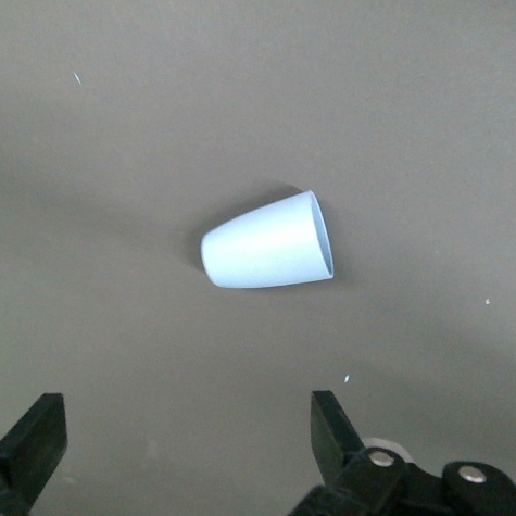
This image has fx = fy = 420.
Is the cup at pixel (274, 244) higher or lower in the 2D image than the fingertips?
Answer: The cup at pixel (274, 244) is higher in the 2D image.
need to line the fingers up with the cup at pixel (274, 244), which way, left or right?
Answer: Right for the cup at pixel (274, 244).
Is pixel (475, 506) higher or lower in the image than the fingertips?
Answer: Pixel (475, 506) is lower in the image.
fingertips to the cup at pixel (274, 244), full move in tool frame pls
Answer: It's 58 mm to the right, 58 mm up and 191 mm forward.
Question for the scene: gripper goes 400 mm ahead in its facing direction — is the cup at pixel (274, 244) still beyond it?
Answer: no
